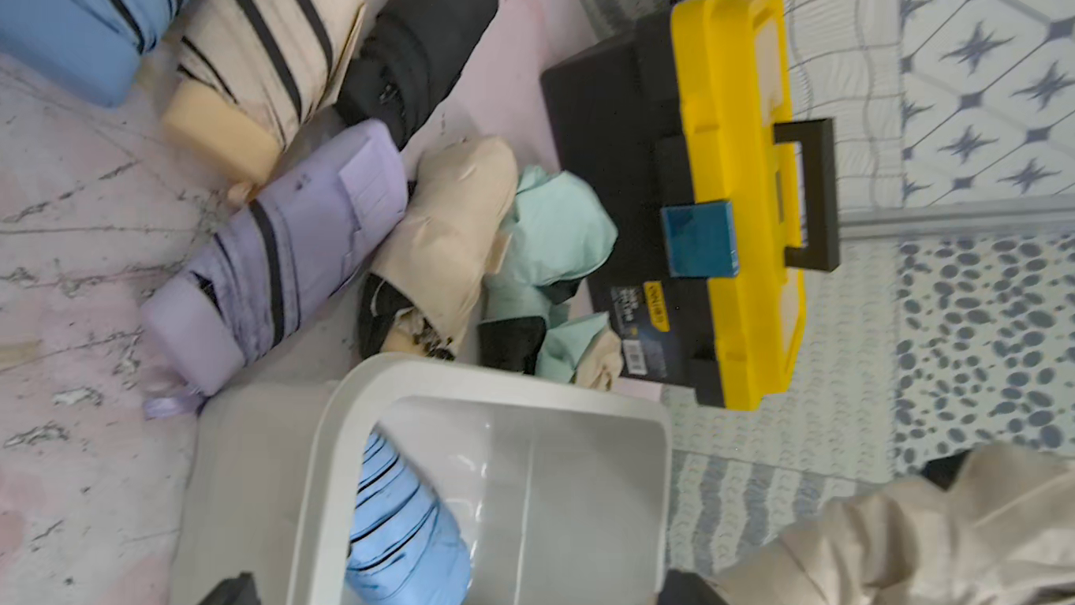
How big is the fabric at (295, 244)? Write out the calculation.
Actual size ≈ 15.7 cm
Edges: (169, 357), (397, 154)
Size in the image = sqrt((397 - 169)^2 + (357 - 154)^2) = 305 px
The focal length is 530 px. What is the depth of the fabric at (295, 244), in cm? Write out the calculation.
Depth = focal length * actual size / size in the image = 530 * 15.7 / 305 = 27.3 cm
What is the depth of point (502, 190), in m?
0.364
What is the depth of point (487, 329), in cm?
42.7
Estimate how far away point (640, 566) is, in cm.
36.1
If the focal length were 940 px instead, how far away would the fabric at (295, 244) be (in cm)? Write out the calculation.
Depth = focal length * actual size / size in the image = 940 * 15.7 / 305 = 48.4 cm
